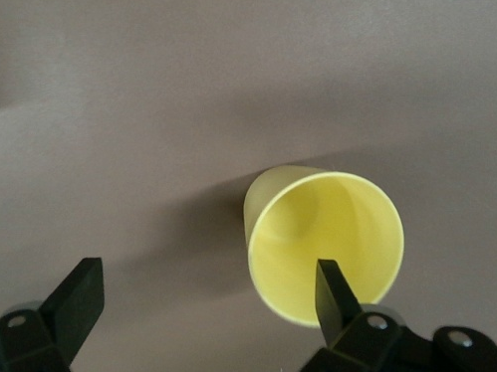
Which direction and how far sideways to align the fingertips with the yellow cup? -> right by 2.4 inches
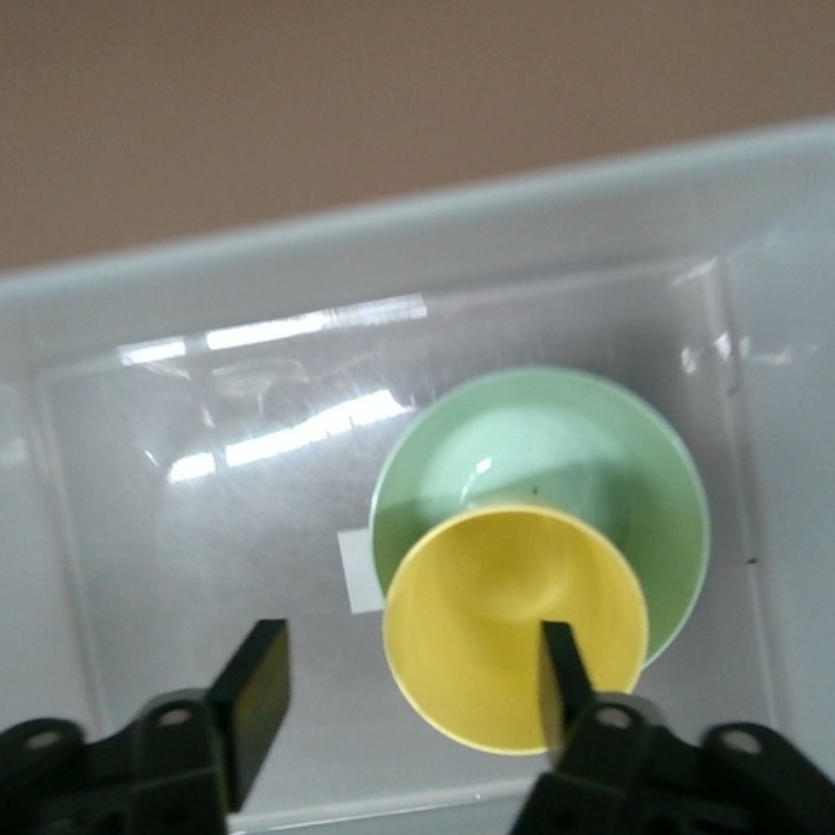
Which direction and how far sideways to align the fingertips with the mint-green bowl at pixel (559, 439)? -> right by 2.2 inches
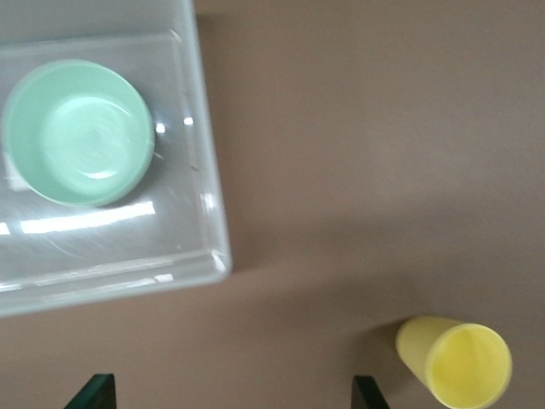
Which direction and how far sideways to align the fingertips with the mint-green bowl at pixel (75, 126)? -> left by 6.3 inches
